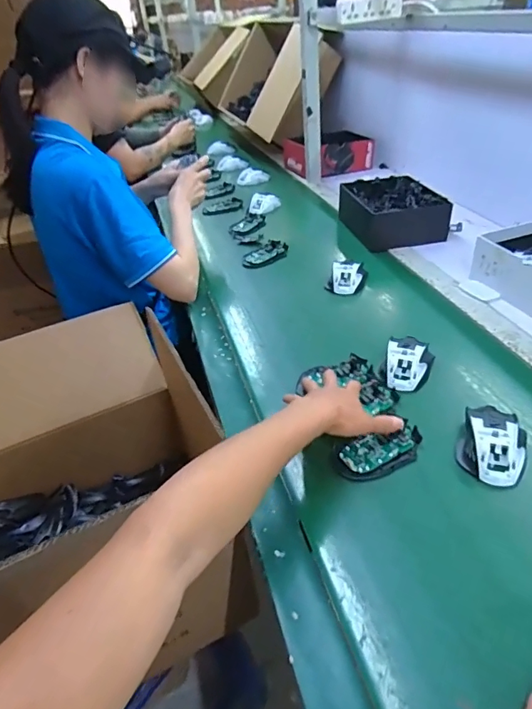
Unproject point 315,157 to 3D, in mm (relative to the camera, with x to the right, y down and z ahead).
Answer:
(145, -581, 1400)

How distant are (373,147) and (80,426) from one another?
1.23 m

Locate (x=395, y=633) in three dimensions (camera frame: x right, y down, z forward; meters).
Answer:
(0.116, 0.250, 0.425)

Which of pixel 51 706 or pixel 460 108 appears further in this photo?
pixel 460 108

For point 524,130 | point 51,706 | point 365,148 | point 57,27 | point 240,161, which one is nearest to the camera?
point 51,706

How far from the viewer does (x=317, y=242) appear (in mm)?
1069

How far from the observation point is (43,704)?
0.22 metres

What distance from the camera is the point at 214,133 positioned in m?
2.45

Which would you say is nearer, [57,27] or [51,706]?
[51,706]

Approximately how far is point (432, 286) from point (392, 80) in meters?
0.84

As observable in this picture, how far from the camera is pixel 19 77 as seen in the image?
852mm

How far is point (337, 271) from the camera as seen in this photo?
0.92 metres

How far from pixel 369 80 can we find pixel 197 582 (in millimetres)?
1541

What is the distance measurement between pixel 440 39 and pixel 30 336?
1264 millimetres

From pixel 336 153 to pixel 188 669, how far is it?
4.776 ft

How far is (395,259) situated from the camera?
1007 mm

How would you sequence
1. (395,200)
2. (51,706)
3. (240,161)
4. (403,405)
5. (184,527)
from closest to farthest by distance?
1. (51,706)
2. (184,527)
3. (403,405)
4. (395,200)
5. (240,161)

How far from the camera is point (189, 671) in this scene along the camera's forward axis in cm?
107.7

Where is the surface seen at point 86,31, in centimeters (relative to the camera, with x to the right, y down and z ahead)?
(-31.7, -57.2, 83.9)

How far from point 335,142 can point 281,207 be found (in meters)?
0.34

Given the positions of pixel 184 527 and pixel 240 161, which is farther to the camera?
pixel 240 161

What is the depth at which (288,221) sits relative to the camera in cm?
120.8

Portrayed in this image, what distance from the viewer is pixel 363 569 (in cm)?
47.6
